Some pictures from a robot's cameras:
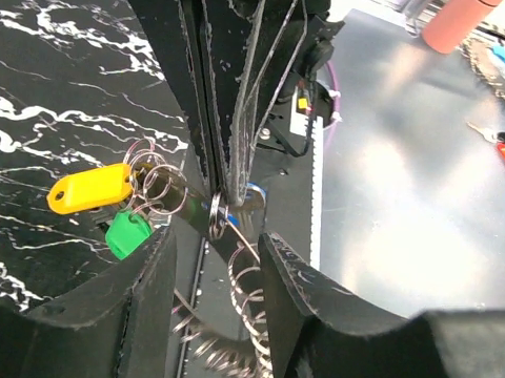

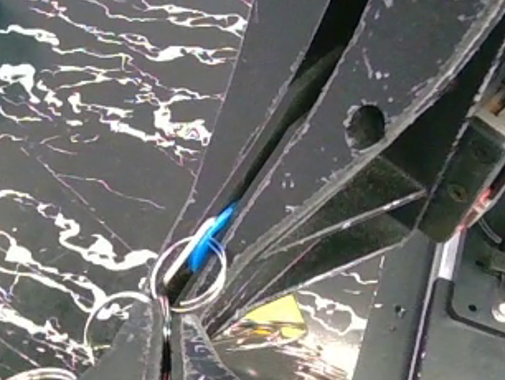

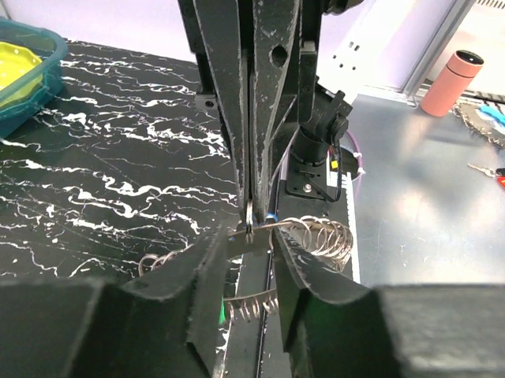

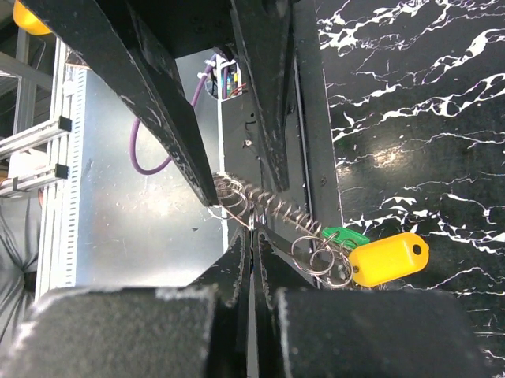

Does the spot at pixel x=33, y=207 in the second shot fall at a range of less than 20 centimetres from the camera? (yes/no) no
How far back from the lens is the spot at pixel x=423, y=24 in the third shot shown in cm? It's about 65 centimetres away.
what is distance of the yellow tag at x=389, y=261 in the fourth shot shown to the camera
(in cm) It's about 17 centimetres away.
